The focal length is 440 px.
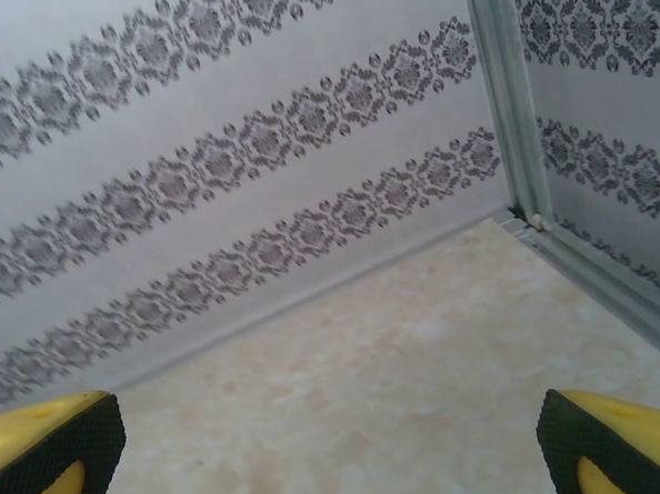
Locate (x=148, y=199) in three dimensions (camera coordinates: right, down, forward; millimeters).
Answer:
(-214, -56, 512)

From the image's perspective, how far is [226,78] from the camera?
472 millimetres

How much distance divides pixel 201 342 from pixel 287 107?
0.332 m

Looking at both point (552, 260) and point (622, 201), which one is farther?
point (552, 260)

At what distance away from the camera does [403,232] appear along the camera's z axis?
1.927 feet

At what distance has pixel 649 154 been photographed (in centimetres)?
36.5

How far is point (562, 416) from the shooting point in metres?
0.085

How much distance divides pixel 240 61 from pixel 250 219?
0.596ft

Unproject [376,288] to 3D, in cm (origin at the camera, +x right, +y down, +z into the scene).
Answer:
(5.7, 5.1, 53.9)

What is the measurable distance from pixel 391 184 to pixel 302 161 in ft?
0.386

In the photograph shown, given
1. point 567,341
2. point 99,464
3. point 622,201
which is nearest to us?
point 99,464

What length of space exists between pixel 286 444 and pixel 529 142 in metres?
0.439

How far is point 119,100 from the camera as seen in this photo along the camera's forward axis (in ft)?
1.515

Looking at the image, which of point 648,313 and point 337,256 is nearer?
point 648,313

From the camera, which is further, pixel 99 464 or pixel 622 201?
pixel 622 201

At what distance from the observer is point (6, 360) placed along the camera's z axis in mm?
566

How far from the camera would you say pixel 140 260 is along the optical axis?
1.775ft

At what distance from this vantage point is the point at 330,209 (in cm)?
55.6

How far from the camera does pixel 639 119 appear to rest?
36.0cm

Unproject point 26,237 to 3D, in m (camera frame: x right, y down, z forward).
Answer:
(-0.355, -0.012, 0.505)

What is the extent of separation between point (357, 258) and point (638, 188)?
1.051 ft

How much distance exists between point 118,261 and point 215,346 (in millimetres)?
164

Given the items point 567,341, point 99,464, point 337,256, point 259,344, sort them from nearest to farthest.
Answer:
1. point 99,464
2. point 567,341
3. point 259,344
4. point 337,256
